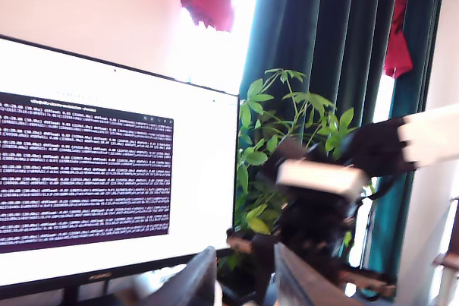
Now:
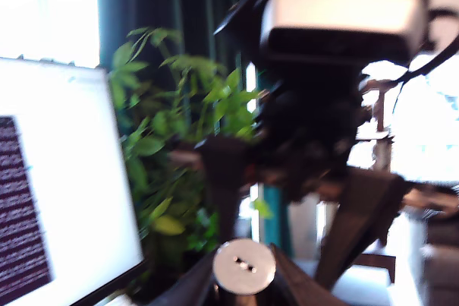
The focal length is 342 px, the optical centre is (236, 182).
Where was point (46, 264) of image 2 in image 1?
[167, 221]
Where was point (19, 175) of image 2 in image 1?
[166, 157]
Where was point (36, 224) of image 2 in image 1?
[168, 192]
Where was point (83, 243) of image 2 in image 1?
[194, 216]
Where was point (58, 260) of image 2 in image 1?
[175, 222]
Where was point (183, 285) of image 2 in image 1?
on the gripper
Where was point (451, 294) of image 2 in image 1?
out of view
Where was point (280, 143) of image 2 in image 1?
moved
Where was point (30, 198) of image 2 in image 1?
[170, 175]
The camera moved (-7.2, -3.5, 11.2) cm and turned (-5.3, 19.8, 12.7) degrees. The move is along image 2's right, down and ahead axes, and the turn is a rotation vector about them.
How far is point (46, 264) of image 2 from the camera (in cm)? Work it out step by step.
In image 1: (167, 221)
Lens distortion: small
With the camera's turn undone = (167, 221) rotated by (5.3, -19.8, -12.7) degrees = (40, 223)
Disparity in y = 223 - 264 = -41 px
Pixels from centre = 223 - 182 = 41 px
Depth = (focal length * move down - pixels from centre * move ahead) / disparity = (342 * (-3.5) - 41 * 11.2) / (-41) = (-1197 - 459.2) / (-41) = -1656.2 / (-41) = 40.4 cm
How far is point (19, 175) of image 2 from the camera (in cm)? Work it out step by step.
In image 1: (166, 157)
Lens distortion: small
With the camera's turn undone = (166, 157) rotated by (5.3, -19.8, -12.7) degrees = (18, 152)
Disparity in y = 152 - 175 = -23 px
Pixels from centre = 152 - 182 = -30 px
Depth = (focal length * move down - pixels from centre * move ahead) / disparity = (342 * (-3.5) - (-30) * 11.2) / (-23) = (-1197 - (-336)) / (-23) = -861 / (-23) = 37.4 cm
